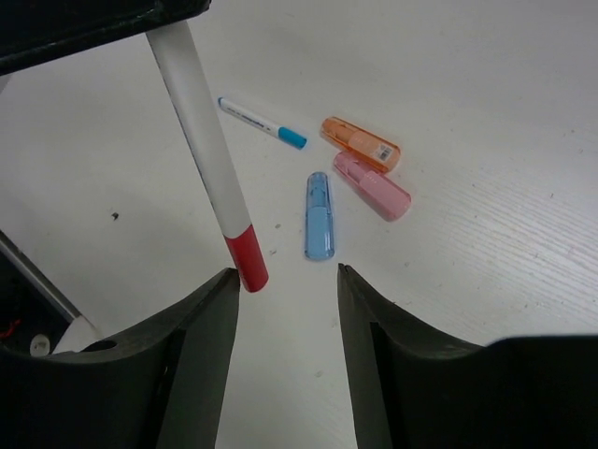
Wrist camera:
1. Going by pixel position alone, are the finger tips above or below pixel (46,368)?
Above
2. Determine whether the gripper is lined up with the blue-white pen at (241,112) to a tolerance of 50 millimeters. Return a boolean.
False
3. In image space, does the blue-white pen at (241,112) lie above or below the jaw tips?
Above
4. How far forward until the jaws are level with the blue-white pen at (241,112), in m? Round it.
0.28 meters
